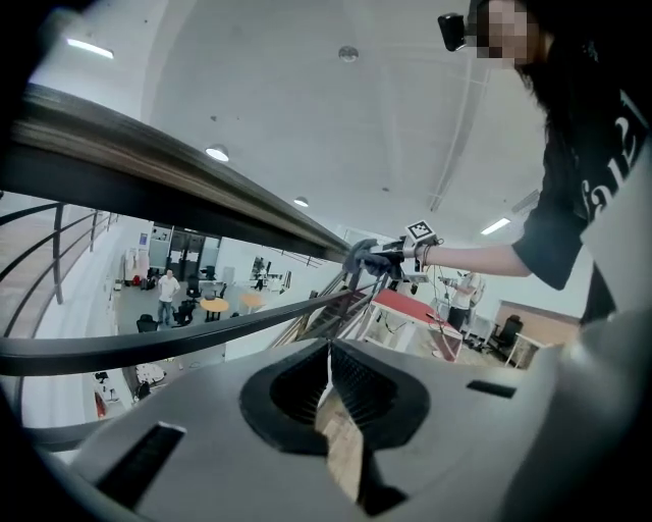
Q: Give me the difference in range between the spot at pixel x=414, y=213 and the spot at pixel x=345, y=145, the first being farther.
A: around 1.8 m
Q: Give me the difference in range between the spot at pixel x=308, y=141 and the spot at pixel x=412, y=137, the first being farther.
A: around 1.0 m
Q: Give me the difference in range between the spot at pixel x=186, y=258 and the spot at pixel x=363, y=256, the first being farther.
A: around 5.7 m
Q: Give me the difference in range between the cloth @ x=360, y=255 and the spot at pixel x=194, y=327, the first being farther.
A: around 0.3 m
